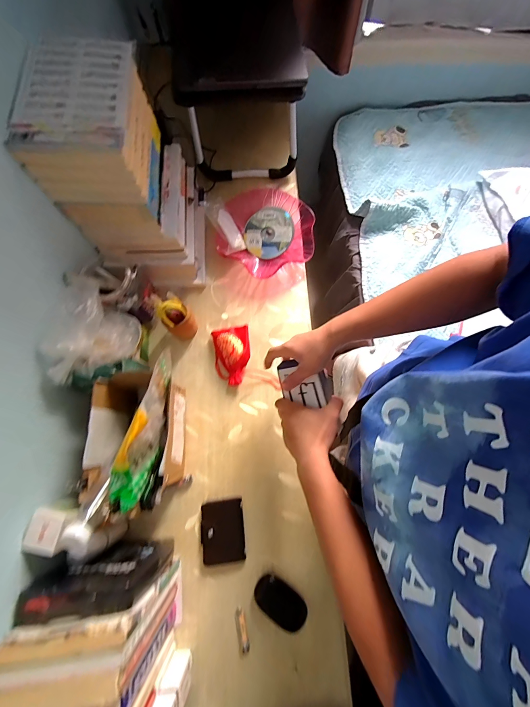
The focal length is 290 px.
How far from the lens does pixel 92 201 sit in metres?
0.49

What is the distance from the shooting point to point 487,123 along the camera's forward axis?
1051mm

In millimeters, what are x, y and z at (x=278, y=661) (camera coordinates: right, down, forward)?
(24, 503, 505)

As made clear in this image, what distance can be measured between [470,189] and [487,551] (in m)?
1.18

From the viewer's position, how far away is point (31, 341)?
72.8 cm

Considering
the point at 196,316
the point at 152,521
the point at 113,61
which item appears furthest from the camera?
the point at 196,316

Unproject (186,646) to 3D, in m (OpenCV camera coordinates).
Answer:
(-0.130, 0.485, 0.517)

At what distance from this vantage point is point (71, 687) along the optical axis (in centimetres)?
34.3

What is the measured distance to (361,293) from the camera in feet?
3.00

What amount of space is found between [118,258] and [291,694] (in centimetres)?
83.4

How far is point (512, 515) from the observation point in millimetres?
197

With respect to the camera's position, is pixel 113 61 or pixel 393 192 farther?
pixel 393 192

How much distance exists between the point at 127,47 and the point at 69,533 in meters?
0.70

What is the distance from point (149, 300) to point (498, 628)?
1.925 ft

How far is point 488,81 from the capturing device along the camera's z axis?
37.90 inches

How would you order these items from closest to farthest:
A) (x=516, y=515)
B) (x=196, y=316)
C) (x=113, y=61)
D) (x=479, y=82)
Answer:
(x=516, y=515) → (x=113, y=61) → (x=196, y=316) → (x=479, y=82)

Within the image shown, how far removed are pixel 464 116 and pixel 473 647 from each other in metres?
1.53

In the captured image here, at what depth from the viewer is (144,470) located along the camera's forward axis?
0.45m

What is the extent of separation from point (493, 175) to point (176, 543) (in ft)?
4.49

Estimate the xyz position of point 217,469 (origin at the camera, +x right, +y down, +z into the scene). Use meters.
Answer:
(-0.092, 0.225, 0.590)

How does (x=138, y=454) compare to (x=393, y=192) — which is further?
(x=393, y=192)

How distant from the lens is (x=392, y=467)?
0.31 m

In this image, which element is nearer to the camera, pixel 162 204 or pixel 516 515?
pixel 516 515
